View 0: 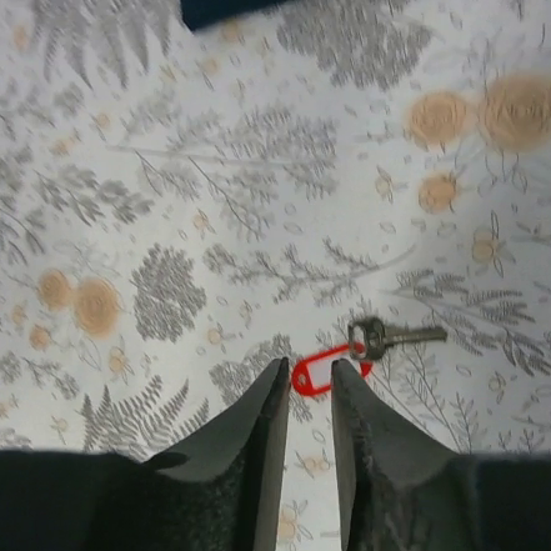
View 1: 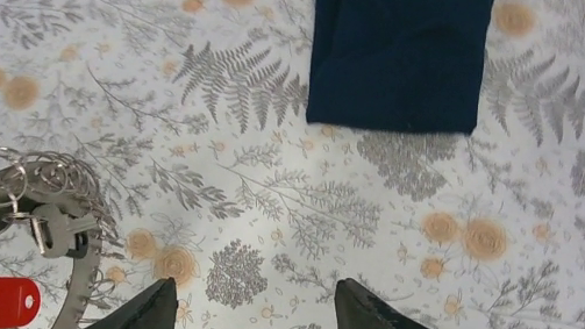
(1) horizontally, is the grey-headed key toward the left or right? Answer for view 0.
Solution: Right
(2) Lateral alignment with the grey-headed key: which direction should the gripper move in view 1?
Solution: Left
